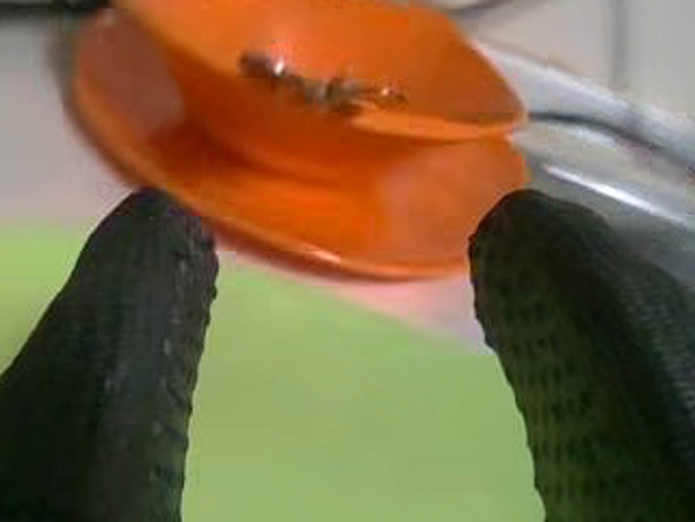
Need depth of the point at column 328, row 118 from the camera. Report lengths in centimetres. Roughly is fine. 32
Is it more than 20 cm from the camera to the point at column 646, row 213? Yes
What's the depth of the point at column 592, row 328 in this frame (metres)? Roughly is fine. 0.08
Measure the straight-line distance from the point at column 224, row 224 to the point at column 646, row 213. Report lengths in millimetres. 290
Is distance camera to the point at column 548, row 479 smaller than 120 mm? Yes
